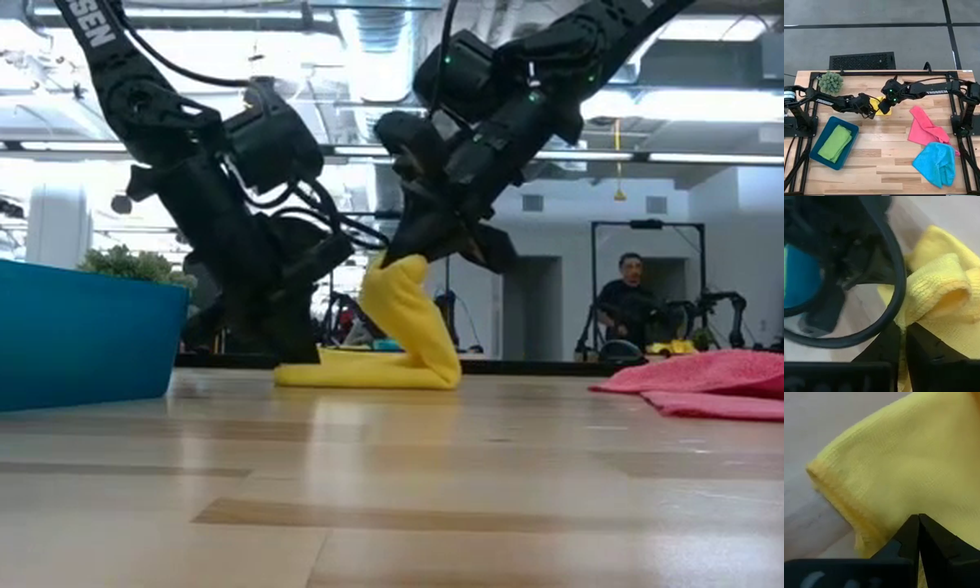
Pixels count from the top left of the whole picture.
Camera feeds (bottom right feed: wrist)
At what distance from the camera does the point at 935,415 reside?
0.129 m

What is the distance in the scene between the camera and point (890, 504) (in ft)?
0.366

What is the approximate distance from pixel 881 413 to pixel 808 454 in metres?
0.051

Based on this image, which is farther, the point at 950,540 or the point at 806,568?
the point at 950,540

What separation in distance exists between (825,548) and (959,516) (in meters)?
0.086

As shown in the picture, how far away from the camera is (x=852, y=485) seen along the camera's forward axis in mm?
108

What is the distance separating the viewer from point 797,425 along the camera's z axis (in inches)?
4.51

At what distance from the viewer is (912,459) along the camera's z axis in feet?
0.393

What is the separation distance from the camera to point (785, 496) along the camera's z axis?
0.104 meters

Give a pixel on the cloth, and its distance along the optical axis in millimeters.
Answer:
(915, 494), 116 millimeters

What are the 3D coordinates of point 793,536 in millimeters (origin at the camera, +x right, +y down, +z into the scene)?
(-46, 24, 100)

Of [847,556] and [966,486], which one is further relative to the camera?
[966,486]

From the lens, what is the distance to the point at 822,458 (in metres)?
0.104

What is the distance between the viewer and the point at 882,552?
0.062 meters

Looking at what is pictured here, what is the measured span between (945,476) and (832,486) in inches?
2.87

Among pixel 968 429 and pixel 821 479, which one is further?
pixel 968 429

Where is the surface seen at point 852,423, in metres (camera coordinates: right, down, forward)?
(-0.019, -0.044, 0.122)

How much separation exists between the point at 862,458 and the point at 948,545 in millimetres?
71
